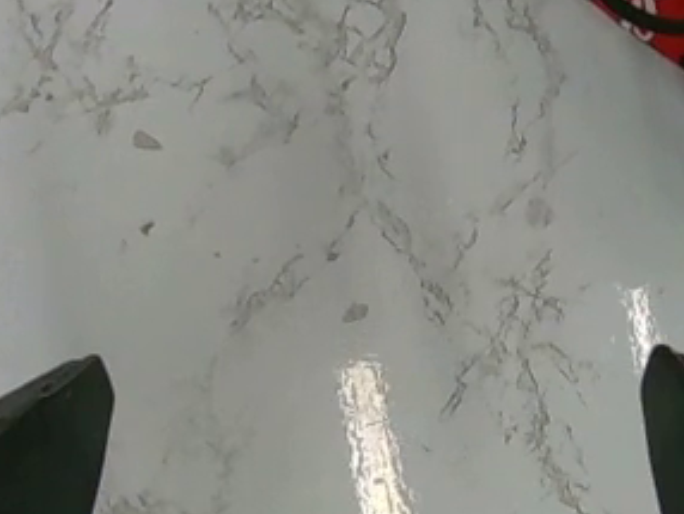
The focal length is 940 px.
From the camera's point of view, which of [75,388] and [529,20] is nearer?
[75,388]

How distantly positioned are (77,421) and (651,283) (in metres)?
0.326

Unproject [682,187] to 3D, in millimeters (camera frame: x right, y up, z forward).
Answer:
(156, 32, 421)

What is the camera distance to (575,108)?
1.346 feet

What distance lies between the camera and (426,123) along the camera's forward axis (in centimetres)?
39.1

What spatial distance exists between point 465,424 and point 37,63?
0.216 meters

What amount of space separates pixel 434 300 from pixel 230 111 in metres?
0.111

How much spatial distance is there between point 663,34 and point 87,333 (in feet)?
0.911

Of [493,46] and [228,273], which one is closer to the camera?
[228,273]

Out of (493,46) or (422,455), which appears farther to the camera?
(493,46)

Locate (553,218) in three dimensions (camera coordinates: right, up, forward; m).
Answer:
(0.092, 0.016, 0.401)

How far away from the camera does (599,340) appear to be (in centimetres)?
39.9

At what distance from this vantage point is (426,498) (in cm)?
37.0

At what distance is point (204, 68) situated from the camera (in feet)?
1.207

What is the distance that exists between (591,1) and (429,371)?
0.183 m

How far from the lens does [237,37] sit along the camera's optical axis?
1.224ft

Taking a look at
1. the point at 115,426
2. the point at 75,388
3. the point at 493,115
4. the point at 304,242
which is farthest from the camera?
the point at 493,115

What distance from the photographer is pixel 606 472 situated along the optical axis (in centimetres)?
39.3

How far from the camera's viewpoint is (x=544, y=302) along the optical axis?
394mm

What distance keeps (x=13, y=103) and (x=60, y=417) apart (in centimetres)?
24.6

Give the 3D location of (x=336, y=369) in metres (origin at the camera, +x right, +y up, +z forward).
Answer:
(-0.002, -0.044, 0.367)

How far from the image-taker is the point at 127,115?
1.173ft

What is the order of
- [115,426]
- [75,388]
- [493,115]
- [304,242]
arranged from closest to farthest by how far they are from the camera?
1. [75,388]
2. [115,426]
3. [304,242]
4. [493,115]
